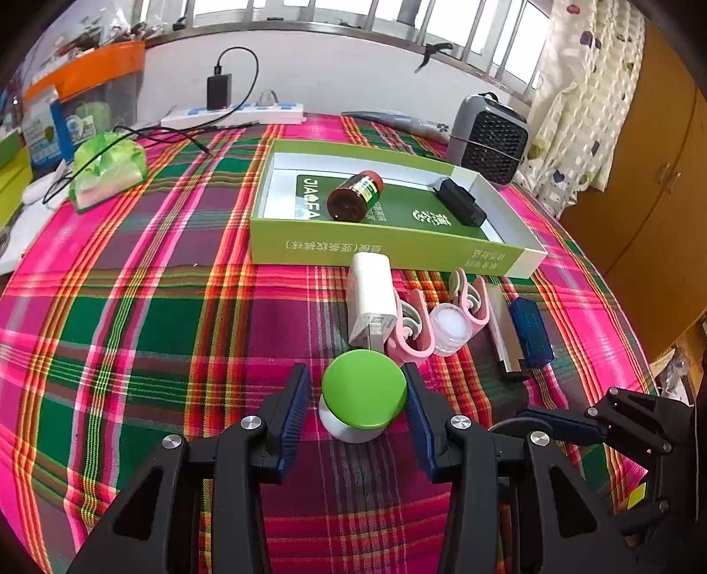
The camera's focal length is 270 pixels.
depth of the spot at (495,132)
Answer in m.
Answer:
0.275 m
Please report the distance between the lens and the spot at (438,211). Answer in m.
Answer:
0.254 m
distance camera the spot at (378,195)
Answer in m.
Answer:
0.207 m
Depth of the spot at (396,421) from the viewer? Answer in m.
Answer:
0.121 m
Range to the spot at (454,239)? Answer in m.
Answer:
0.169 m
